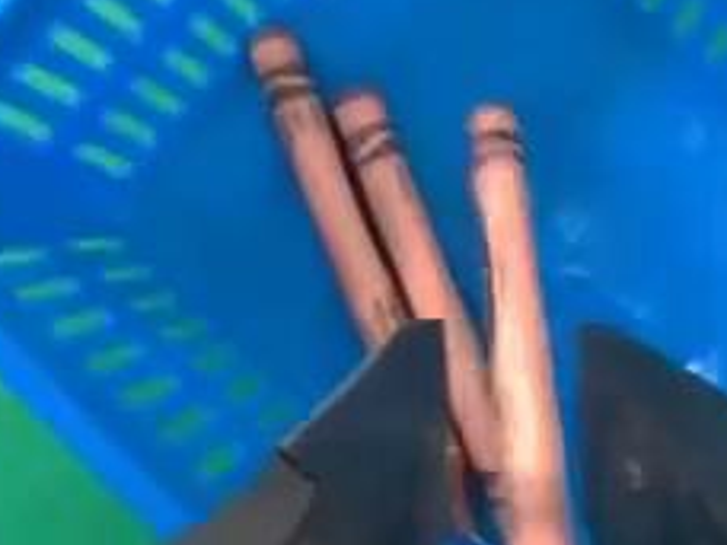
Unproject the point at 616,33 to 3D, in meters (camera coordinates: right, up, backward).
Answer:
(0.044, 0.042, -0.176)

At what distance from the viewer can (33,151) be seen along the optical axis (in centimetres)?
15.9

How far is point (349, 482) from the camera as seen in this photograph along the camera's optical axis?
0.232ft

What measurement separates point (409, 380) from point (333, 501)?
0.023 m

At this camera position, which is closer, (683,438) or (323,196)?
(683,438)

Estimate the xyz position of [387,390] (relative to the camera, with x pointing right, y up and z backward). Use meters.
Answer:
(0.002, -0.010, -0.087)

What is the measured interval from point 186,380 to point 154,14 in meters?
0.056

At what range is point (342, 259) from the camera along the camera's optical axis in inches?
6.89

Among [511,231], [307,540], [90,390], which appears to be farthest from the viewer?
[511,231]

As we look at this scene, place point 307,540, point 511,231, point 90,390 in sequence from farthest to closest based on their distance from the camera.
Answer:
point 511,231
point 90,390
point 307,540

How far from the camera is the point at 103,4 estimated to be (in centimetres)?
14.8

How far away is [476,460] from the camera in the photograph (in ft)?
0.563

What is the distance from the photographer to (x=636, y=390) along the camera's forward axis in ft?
0.284

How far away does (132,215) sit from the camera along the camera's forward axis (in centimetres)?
18.3

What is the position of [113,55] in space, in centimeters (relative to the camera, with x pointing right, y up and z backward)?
(-3.8, 3.3, -15.8)

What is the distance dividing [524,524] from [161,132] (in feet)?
0.293

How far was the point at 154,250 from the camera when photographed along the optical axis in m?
0.184

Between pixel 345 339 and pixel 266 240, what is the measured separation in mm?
22

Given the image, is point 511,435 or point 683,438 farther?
point 511,435

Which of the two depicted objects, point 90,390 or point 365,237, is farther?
point 365,237

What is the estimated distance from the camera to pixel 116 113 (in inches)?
6.62

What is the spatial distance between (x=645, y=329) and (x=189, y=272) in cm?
8.0
